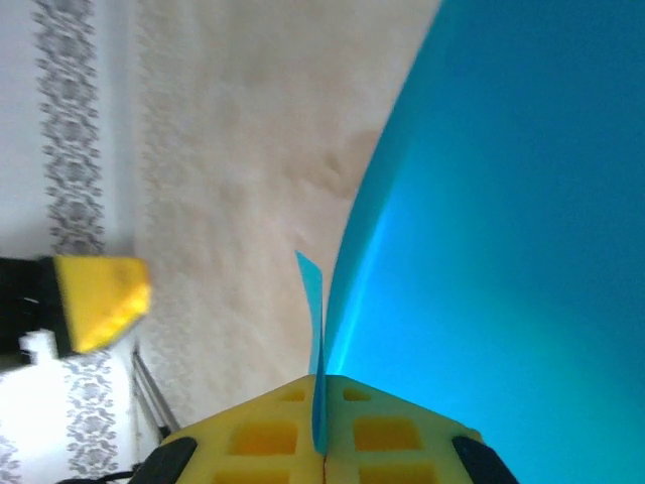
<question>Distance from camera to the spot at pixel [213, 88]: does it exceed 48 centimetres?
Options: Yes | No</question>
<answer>No</answer>
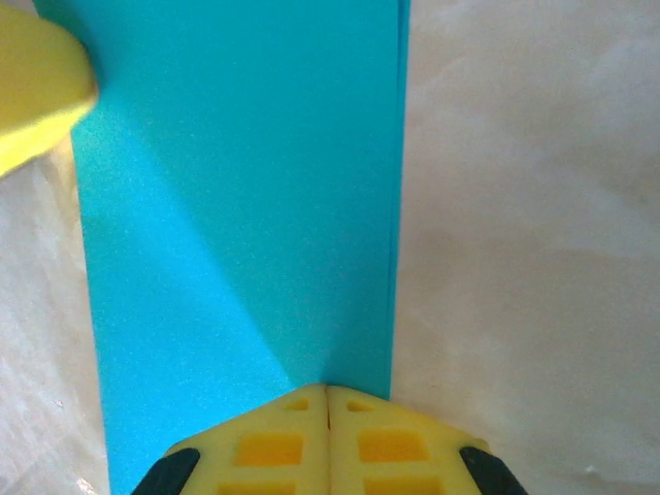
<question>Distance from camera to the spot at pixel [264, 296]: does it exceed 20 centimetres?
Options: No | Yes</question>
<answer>No</answer>
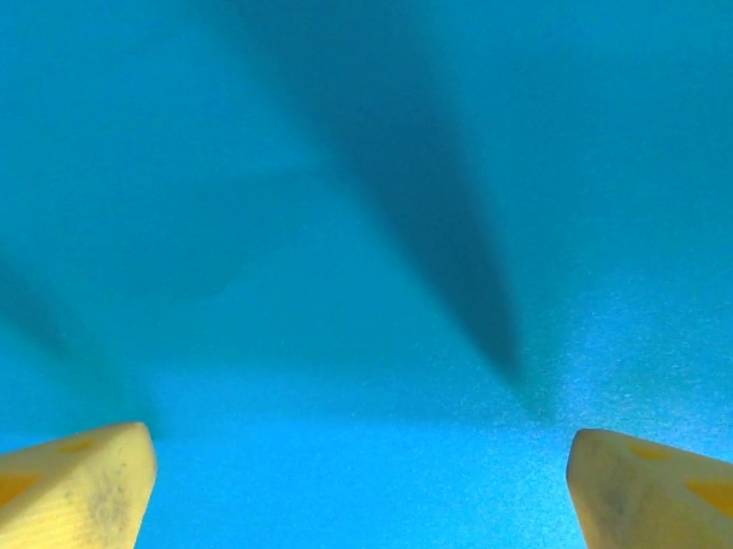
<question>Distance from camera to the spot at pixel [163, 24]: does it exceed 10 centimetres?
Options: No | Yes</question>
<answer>No</answer>
